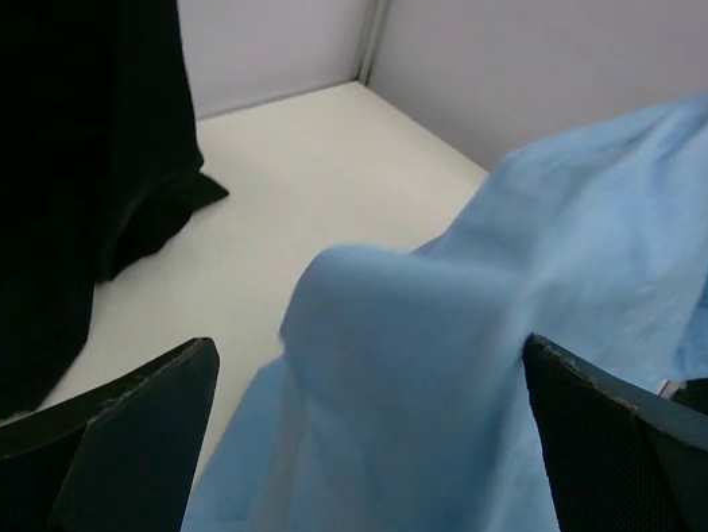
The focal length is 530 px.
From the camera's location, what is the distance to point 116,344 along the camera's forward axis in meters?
0.50

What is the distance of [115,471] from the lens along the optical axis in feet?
0.30

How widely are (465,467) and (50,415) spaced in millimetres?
112

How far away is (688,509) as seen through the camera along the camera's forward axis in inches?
2.77

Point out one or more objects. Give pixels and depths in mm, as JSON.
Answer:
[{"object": "shirt", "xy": [463, 403], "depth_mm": 148}]

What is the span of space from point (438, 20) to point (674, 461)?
3.045ft

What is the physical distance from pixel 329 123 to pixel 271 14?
182 millimetres

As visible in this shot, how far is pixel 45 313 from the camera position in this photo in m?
0.47

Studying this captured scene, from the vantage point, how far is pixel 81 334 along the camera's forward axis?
49.0cm

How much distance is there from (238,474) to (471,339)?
360 millimetres

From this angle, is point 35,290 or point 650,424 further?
point 35,290

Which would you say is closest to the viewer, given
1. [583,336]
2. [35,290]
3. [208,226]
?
[583,336]

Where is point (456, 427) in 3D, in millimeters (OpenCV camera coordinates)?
(30, 47, 151)

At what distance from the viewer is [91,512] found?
0.08 m

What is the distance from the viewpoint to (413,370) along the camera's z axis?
0.504ft

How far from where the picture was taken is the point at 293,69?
0.91m

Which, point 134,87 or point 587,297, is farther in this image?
point 134,87

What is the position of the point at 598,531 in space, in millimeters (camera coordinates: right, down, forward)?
(47, 51, 99)
